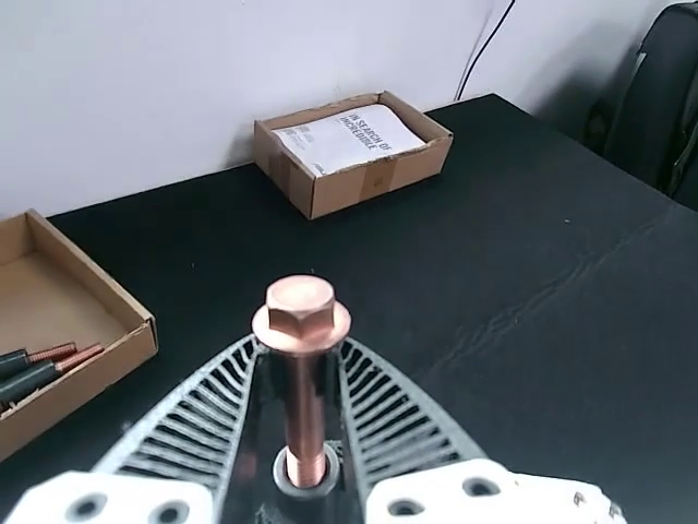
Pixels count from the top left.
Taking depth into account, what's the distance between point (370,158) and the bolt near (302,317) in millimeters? 399
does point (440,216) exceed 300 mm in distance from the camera yes
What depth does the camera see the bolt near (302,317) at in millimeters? 112
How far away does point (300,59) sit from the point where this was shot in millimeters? 506
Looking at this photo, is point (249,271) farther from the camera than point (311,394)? yes
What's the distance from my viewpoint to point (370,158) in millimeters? 494
